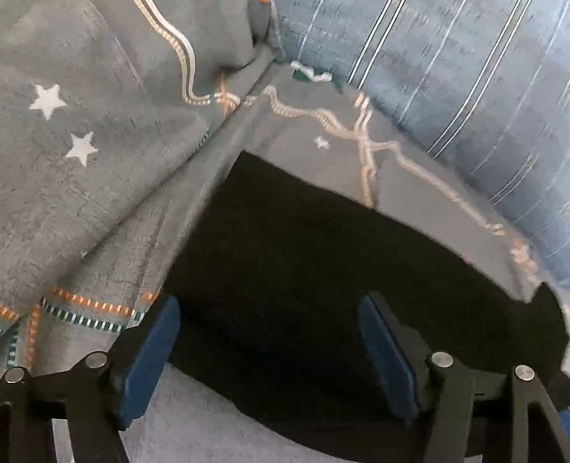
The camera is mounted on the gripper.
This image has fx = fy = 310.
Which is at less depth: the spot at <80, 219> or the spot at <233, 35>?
spot at <80, 219>
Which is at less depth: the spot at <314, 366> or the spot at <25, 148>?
spot at <25, 148>
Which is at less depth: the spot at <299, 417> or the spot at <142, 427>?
spot at <142, 427>
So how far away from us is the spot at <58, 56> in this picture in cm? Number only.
9.7
